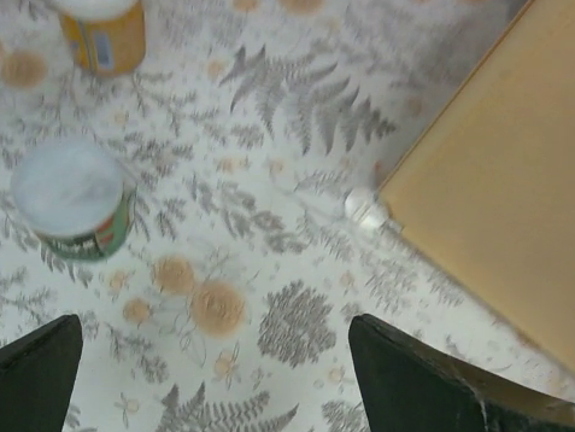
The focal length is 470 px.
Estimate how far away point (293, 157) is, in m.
0.389
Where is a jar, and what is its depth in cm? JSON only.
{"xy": [98, 3], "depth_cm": 33.0}
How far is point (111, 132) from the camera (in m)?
0.385
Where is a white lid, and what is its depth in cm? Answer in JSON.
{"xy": [68, 180], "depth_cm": 29.3}
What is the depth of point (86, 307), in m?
0.339
